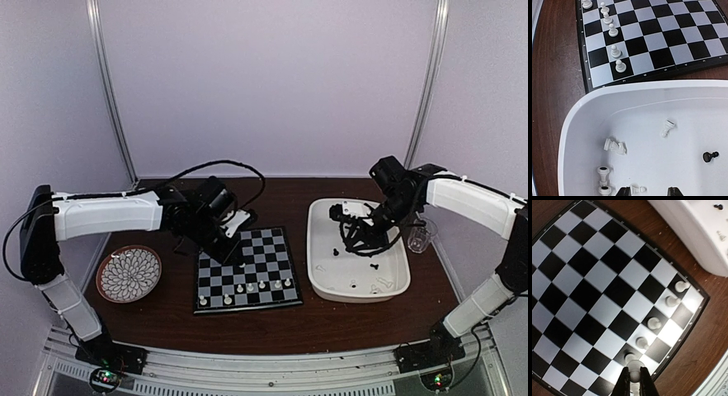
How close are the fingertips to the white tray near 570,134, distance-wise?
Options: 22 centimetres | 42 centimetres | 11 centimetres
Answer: 11 centimetres
